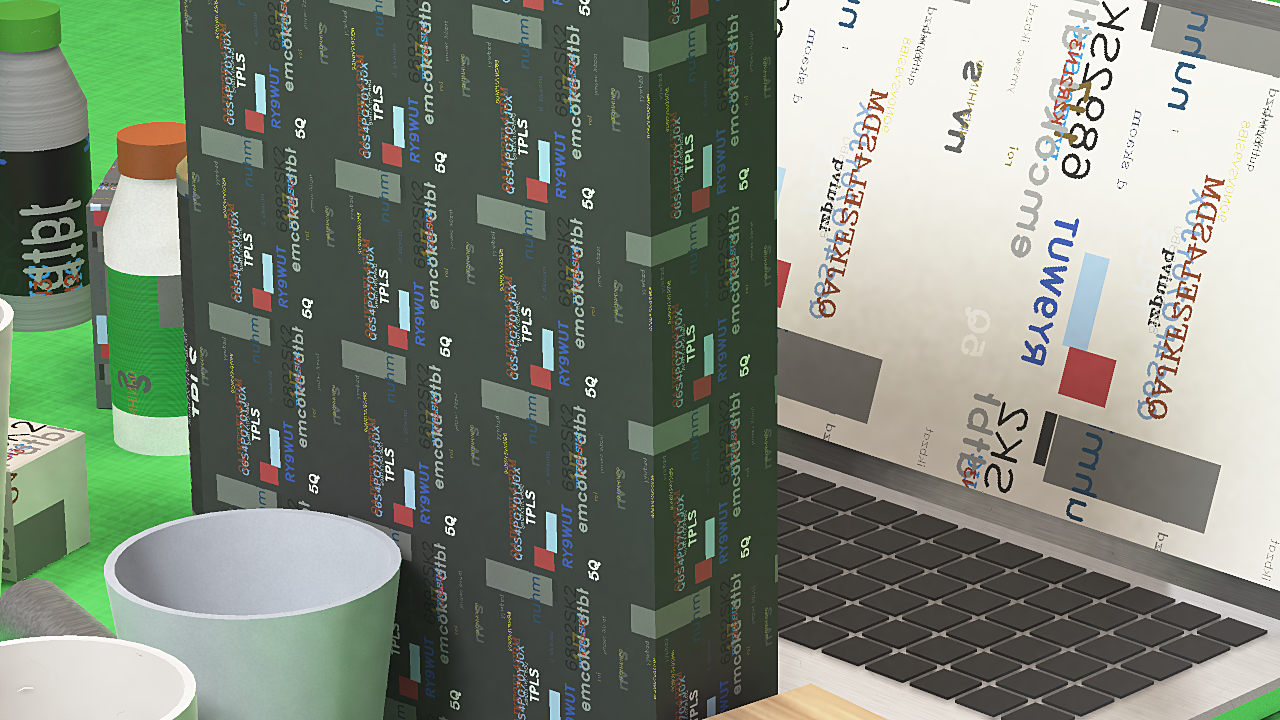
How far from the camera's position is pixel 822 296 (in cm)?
162.2

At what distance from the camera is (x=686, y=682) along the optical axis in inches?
51.25

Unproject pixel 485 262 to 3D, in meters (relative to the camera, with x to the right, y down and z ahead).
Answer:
(-0.044, -0.028, 1.291)

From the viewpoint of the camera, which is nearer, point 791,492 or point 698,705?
point 698,705

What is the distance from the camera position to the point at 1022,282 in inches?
61.47

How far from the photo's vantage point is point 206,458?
139.1cm

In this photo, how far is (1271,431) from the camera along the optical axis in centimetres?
148.6

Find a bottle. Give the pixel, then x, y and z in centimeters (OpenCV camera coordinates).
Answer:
(146, 293), at (-17.8, -2.4, 164.6)

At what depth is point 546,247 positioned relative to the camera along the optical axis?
1.274 meters

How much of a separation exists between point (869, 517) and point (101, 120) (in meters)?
0.628

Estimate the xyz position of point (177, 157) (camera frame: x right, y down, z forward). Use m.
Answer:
(-0.166, -0.073, 1.638)

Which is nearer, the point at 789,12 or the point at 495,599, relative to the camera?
the point at 495,599

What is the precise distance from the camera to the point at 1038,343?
5.099ft

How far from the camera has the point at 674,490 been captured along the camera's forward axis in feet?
4.195

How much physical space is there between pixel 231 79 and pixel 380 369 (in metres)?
0.096

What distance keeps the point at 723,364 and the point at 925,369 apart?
312 mm

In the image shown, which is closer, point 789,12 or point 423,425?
point 423,425

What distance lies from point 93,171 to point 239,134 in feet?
2.200
